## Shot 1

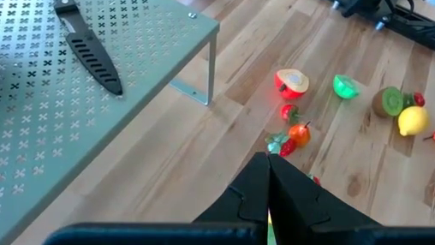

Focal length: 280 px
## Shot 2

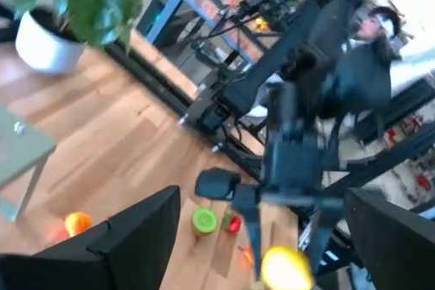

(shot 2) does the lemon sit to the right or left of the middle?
Right.
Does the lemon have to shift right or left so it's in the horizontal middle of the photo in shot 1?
Left.
